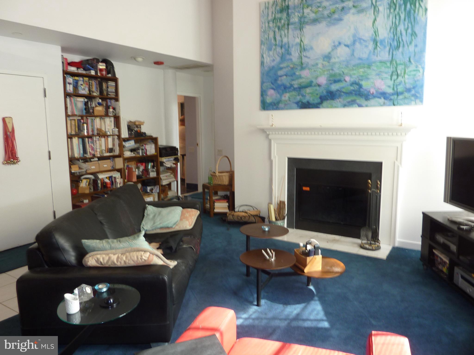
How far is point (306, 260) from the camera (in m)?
2.828
